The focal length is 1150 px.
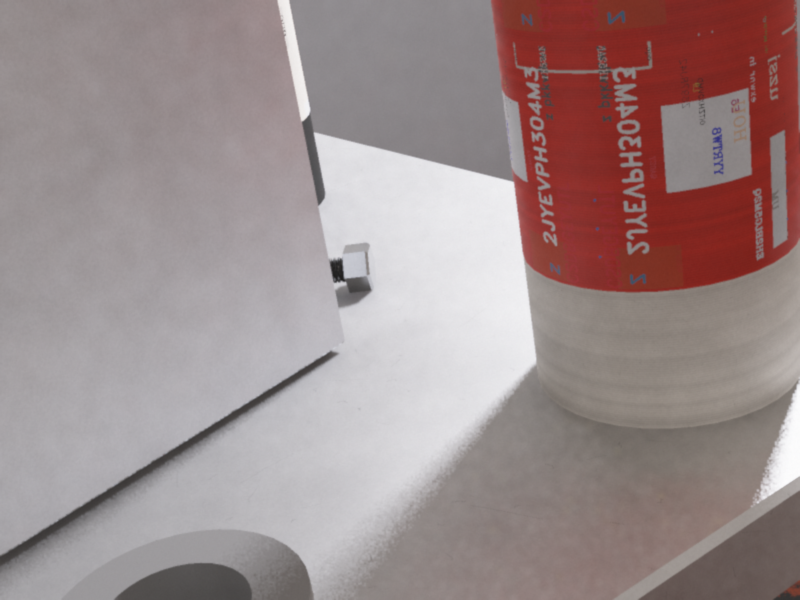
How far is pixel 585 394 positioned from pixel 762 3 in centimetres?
11.0

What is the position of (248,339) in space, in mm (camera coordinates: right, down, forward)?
(-46, 12, 348)

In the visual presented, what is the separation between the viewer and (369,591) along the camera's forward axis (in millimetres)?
262

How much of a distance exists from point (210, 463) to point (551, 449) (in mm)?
97

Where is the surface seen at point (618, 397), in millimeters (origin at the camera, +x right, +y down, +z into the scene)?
(58, 26, 306)

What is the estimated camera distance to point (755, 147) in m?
0.279

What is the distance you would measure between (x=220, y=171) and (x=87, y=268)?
50 mm

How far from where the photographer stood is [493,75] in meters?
3.031

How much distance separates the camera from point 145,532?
0.299 metres

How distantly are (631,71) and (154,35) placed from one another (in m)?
0.126

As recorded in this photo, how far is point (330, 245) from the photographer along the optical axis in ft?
1.555

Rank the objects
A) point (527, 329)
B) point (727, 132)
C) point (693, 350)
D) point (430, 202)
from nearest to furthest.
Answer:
point (727, 132) → point (693, 350) → point (527, 329) → point (430, 202)

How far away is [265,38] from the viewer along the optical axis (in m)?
0.335

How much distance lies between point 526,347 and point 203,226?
107 millimetres

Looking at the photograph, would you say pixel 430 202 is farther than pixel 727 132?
Yes

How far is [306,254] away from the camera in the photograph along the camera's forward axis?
361mm

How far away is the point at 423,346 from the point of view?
0.374 m

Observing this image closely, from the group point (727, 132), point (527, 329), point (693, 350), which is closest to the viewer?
point (727, 132)

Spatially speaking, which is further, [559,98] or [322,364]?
[322,364]

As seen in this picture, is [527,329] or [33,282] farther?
[527,329]

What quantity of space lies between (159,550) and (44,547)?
0.059 meters

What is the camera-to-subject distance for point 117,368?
1.028 feet

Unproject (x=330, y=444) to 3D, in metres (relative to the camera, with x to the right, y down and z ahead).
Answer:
(-0.020, 0.041, 0.326)
